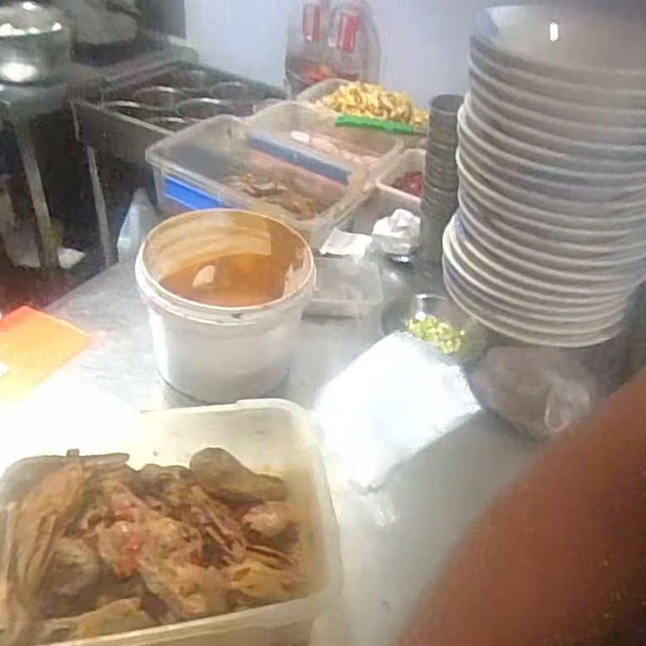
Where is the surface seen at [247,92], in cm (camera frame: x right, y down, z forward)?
(-24.3, -74.0, 199.3)

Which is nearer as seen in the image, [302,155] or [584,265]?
[584,265]

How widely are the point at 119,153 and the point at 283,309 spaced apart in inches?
45.02

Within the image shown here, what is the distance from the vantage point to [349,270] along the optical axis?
105.4 centimetres

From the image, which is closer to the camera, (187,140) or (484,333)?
(484,333)

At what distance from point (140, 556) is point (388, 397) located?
0.382m

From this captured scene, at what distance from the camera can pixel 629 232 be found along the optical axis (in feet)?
2.572

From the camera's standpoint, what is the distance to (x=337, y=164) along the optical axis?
1.195 meters

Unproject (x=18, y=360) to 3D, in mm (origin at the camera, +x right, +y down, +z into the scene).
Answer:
(-408, 50, 858)

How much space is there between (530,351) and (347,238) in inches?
14.46

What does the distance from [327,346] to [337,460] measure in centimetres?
21.9

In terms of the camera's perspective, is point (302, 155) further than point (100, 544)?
Yes

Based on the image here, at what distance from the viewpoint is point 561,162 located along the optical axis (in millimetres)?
729

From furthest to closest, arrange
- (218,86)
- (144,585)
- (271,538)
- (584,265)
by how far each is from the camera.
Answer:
(218,86) > (584,265) > (271,538) > (144,585)

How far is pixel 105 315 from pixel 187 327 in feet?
0.809

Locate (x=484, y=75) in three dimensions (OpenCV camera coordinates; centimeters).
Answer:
(19.7, -30.2, 74.1)

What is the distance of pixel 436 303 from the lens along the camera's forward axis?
0.994m

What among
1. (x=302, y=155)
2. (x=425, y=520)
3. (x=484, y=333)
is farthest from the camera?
(x=302, y=155)

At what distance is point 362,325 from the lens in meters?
1.005

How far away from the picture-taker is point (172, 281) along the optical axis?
0.895 m

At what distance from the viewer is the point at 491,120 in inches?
30.00

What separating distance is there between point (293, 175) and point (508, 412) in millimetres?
676

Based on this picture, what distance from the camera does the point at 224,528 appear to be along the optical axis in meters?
0.646
